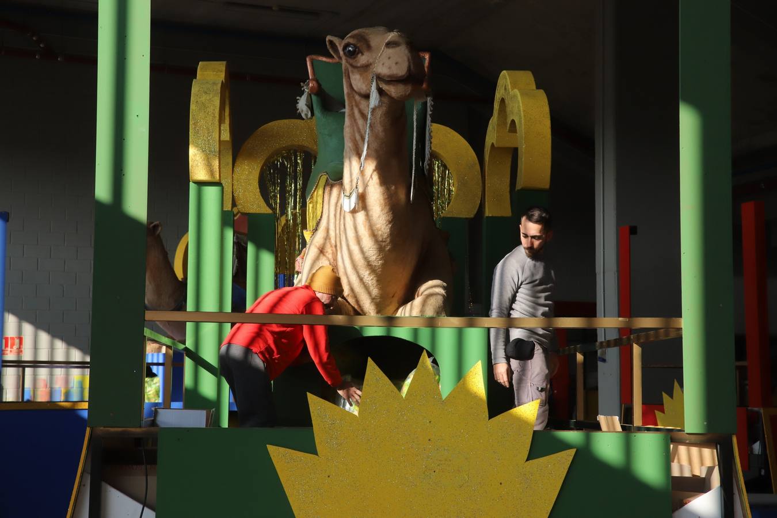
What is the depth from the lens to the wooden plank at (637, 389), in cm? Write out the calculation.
Edge pixels: (637, 343), (637, 426)
Actual size across the line of sight ~ 34.6 cm
Size in the image = 426 - 343 = 83 px
Focal length ~ 910 px
Depth = focal length * actual size / size in the image = 910 * 34.6 / 83 = 379.3 cm
